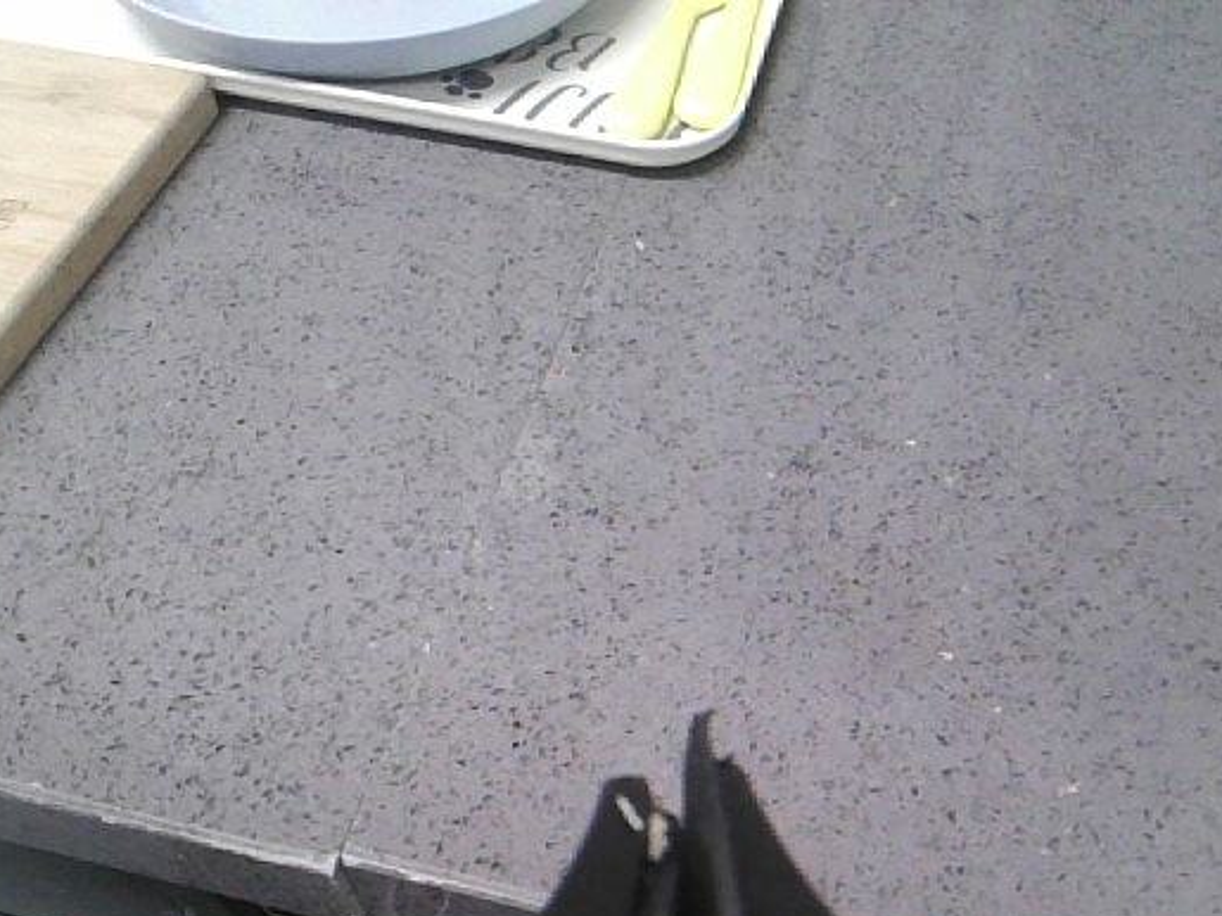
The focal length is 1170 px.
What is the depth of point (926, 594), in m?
0.315
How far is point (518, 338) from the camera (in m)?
0.371
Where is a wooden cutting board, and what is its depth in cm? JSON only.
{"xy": [36, 148], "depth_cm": 40.7}
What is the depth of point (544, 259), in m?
0.394
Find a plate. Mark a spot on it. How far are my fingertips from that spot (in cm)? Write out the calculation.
Where the fingertips would meet: at (684, 862), depth ~ 11.7 cm
Plate: at (364, 46), depth ~ 41.6 cm
Forward = object depth - fingertip depth = 41.6 - 11.7 = 29.9 cm
Right of the fingertips ~ -10.6 cm
Down from the fingertips ~ -20.7 cm
Total distance = sqrt(forward**2 + right**2 + down**2) = sqrt(29.9**2 + (-10.6)**2 + (-20.7)**2) = 37.9 cm
